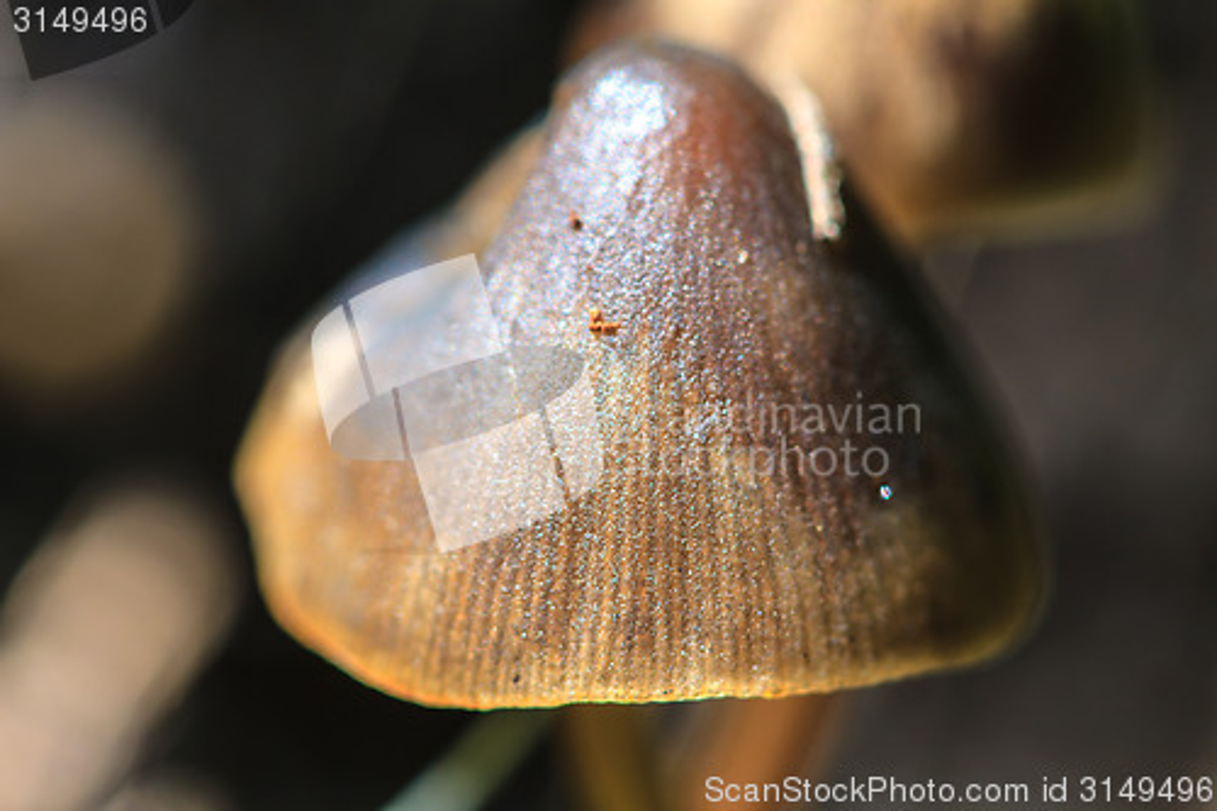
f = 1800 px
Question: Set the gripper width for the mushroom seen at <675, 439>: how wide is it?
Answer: 0.7 inches

